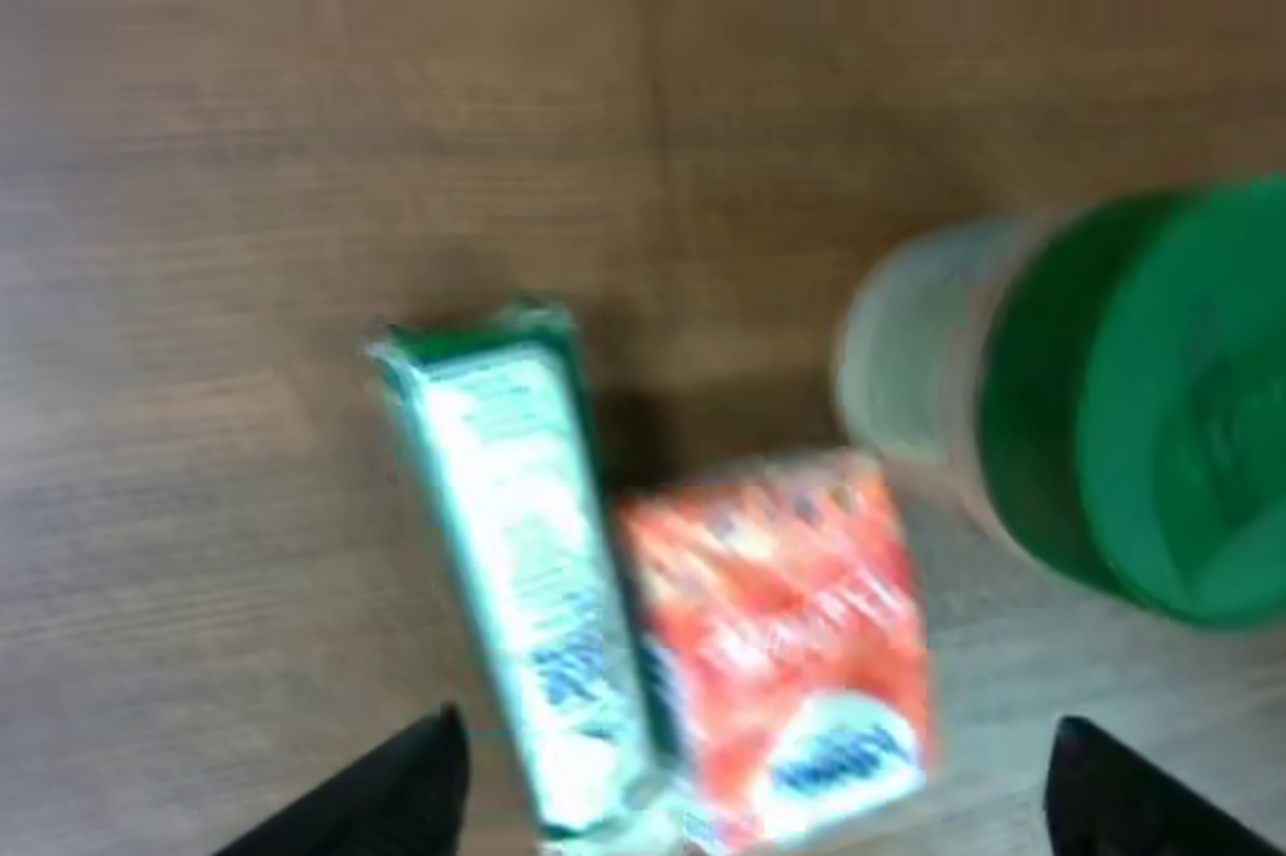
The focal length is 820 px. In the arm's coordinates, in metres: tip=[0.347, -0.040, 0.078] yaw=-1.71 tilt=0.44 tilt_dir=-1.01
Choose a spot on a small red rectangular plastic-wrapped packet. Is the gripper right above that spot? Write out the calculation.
Small red rectangular plastic-wrapped packet: pixel (778, 644)
Spot straight below the gripper: (656, 609)
Gap right in the picture ≈ 0.024 m
Gap up in the picture ≈ -0.010 m
Picture right, in the arm's axes = (cos(yaw), sin(yaw)) = (cos(-1.71), sin(-1.71)) = (-0.139, -0.990)
Picture up, in the arm's axes = (-sin(yaw), cos(yaw)) = (0.990, -0.139)
Move = gap right × picture right + gap up × picture up = 0.024 × (-0.139, -0.990) + (-0.010) × (0.990, -0.139) = (-0.013, -0.022) m
Target = tip + move = (0.347, -0.040) + (-0.013, -0.022) = (0.334, -0.062) m
Length of the move = √((-0.013)² + (-0.022)²) = 0.026 m
Lined up (within 0.02 m)? 0.026 ≥ 0.02, so no
